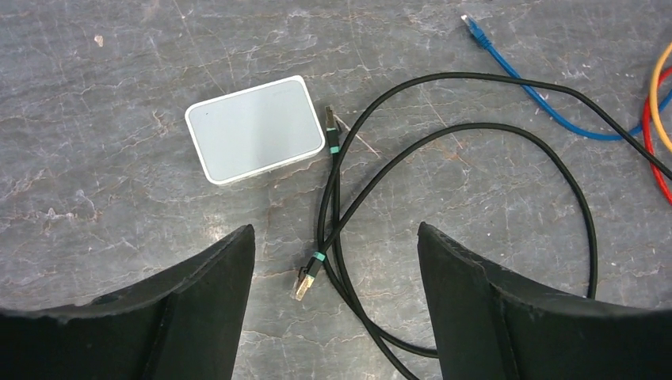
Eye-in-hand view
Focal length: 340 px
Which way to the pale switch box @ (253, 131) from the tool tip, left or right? Left.
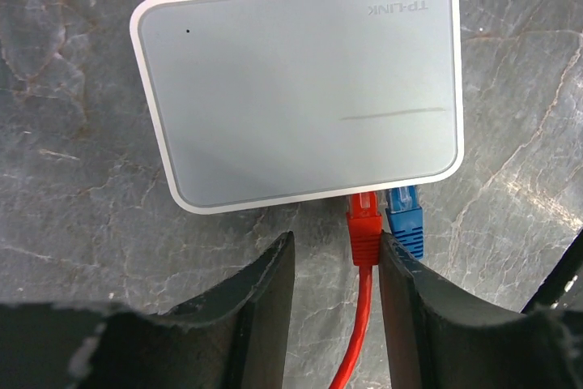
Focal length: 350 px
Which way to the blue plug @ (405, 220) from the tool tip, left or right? Right.
